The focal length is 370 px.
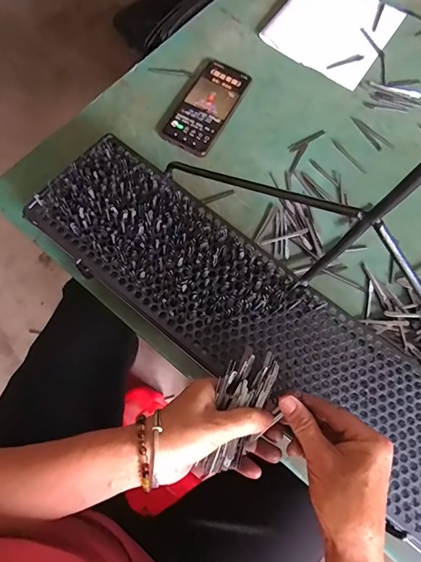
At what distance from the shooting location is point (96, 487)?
29.3 cm

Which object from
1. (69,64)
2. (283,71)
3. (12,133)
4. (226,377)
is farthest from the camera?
(69,64)

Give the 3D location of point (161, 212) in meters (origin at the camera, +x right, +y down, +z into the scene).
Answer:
(-0.054, -0.077, 0.418)

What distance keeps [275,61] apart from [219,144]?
0.607 feet

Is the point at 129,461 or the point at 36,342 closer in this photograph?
the point at 129,461

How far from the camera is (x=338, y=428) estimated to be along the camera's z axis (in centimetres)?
31.4

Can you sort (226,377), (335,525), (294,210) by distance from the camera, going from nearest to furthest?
(335,525), (226,377), (294,210)

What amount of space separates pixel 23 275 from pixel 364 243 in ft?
3.190

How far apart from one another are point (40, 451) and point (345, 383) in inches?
14.24

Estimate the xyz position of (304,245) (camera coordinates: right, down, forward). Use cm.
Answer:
(12.6, -4.8, 50.2)

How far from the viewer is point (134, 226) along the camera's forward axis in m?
0.415

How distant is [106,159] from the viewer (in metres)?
0.441

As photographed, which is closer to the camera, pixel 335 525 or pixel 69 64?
pixel 335 525

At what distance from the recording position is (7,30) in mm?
1410

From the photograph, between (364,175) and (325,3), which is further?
(325,3)

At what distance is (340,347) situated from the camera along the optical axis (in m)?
0.499

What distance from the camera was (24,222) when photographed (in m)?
0.514

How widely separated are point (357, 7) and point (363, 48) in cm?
8.6

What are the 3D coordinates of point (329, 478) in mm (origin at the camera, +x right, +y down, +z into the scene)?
(91, 150, 284)

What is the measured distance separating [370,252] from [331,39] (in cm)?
37.5

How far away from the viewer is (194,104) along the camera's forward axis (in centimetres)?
55.8

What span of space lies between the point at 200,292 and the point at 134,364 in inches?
28.47

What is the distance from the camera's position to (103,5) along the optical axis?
1452 mm
